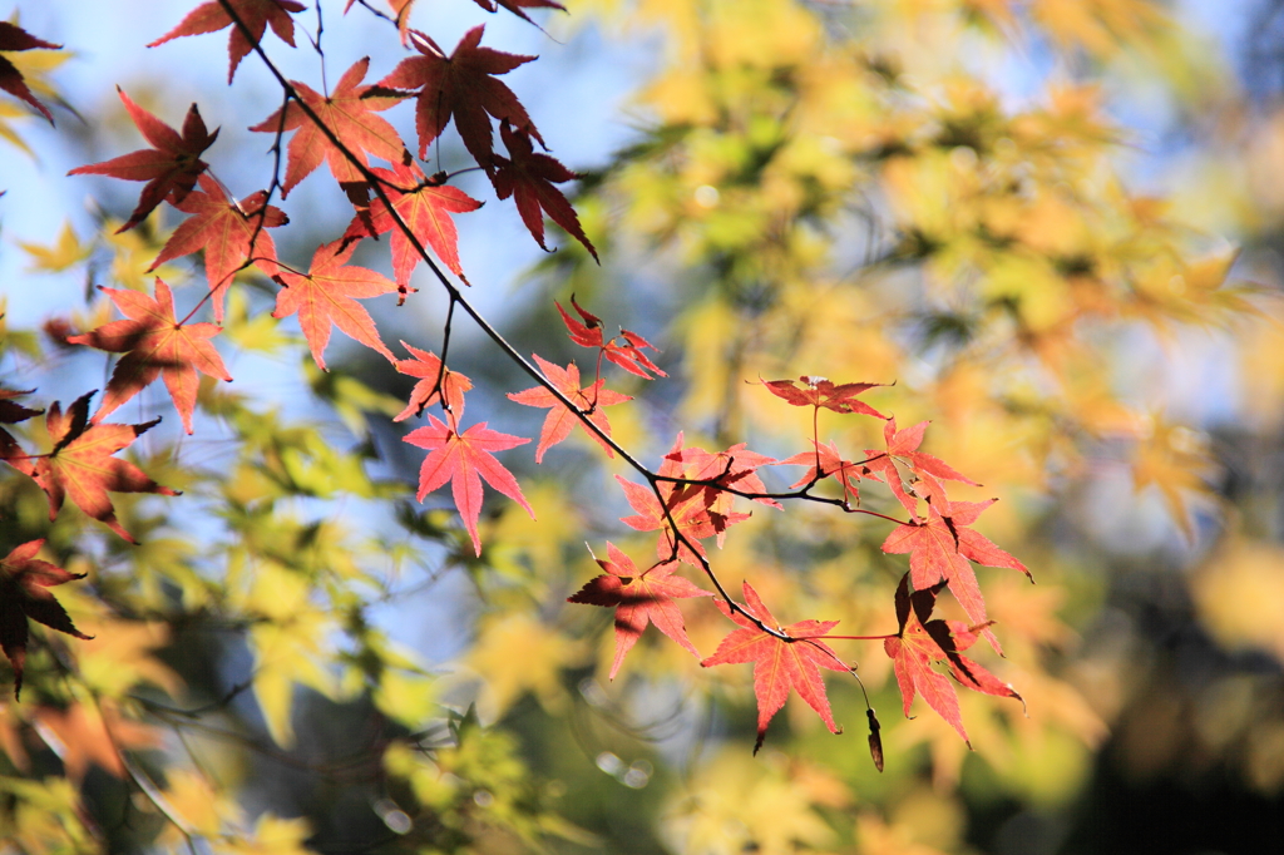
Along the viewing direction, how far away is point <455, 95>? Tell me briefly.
Point <455, 95> appears at a camera distance of 28.6 cm.
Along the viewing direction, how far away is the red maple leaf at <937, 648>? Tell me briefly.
The red maple leaf at <937, 648> appears at a camera distance of 30.3 cm.
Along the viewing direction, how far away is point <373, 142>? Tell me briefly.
Point <373, 142> appears at a camera distance of 29.9 cm.
